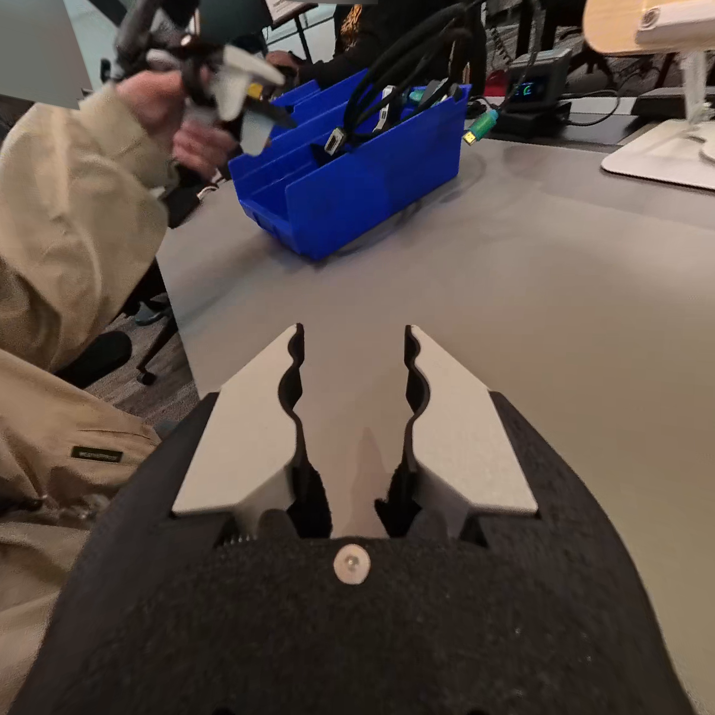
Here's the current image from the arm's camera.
**Is the surface at (139,285) nearer to the camera than the surface at (194,181), or the other way round?**
It looks like the surface at (194,181) is nearer.

**The surface at (127,380) is how far from the camera?**
1473 mm from the camera.

**Tell me how far it is between the surface at (127,380) and the surface at (689,683).**
Roughly 1849 mm in a straight line.

**how far away is the surface at (481,33) from the camera in this shot**
1046 mm, roughly.

**Need to know if the surface at (45,443) is further from the camera than the surface at (689,683). Return a boolean.**
True

**At what distance from the camera does the surface at (550,91) appear?**
Close to 436 mm.

**The surface at (550,91) and the surface at (45,443): distance?**
It comes to 723 mm.

